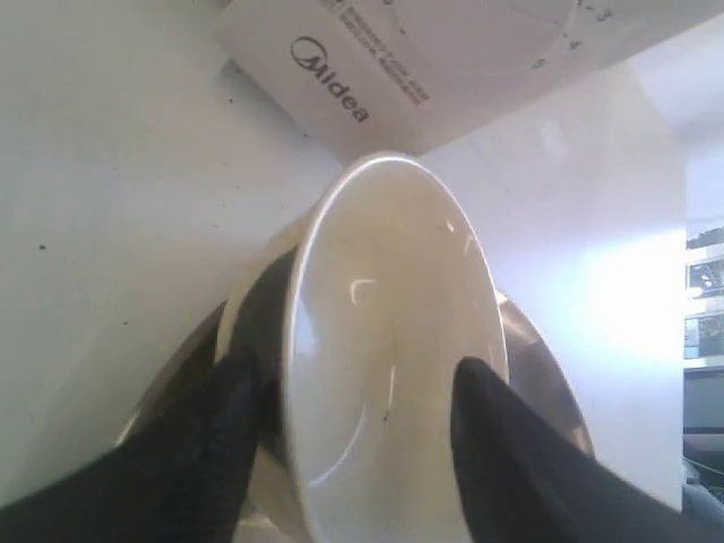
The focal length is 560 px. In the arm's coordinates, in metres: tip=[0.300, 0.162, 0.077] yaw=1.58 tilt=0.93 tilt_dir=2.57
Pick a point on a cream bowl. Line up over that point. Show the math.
Cream bowl: at (385, 341)
Spot straight below the gripper: (209, 418)
Error right in the picture: about 0.057 m
Error up in the picture: about 0.029 m
Picture right, in the arm's axes = (cos(yaw), sin(yaw)) = (cos(1.58), sin(1.58)) = (-0.009, 1.000)
Picture up, in the arm's axes = (-sin(yaw), cos(yaw)) = (-1.000, -0.009)
Move = error right * picture right + error up * picture up = 0.057 * (-0.009, 1.000) + 0.029 * (-1.000, -0.009) = (-0.030, 0.057) m
Goal = tip + move = (0.300, 0.162) + (-0.030, 0.057) = (0.270, 0.219) m
Length of the move = sqrt((-0.030)^2 + 0.057^2) = 0.064 m
Lined up already (within 0.02 m)? 0.064 >= 0.02, so no
